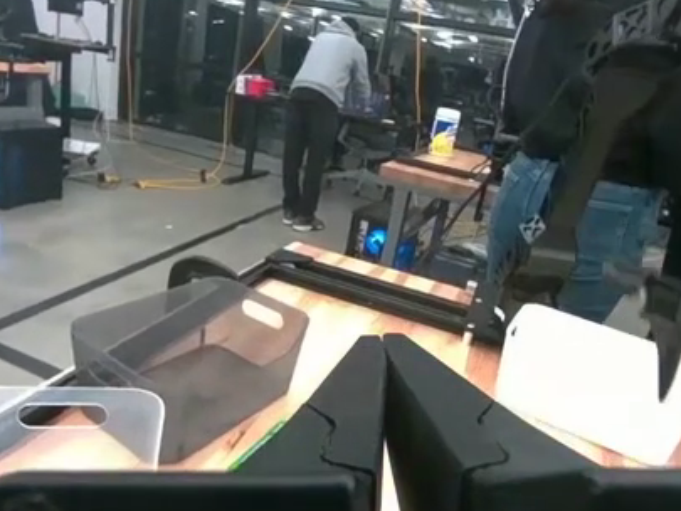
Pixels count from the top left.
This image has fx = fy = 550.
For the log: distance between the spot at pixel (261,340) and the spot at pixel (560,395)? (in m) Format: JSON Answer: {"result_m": 0.32}
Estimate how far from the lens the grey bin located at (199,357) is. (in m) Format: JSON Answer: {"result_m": 0.59}
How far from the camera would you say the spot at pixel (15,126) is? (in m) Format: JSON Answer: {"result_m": 3.02}
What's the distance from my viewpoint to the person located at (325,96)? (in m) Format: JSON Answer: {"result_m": 3.32}
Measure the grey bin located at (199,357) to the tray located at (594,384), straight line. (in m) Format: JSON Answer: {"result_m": 0.42}
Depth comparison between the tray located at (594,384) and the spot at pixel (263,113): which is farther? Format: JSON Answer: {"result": "spot at pixel (263,113)"}
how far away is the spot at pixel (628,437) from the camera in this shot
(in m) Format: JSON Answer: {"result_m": 0.55}
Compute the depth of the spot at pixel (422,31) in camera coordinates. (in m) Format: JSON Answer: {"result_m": 4.15}
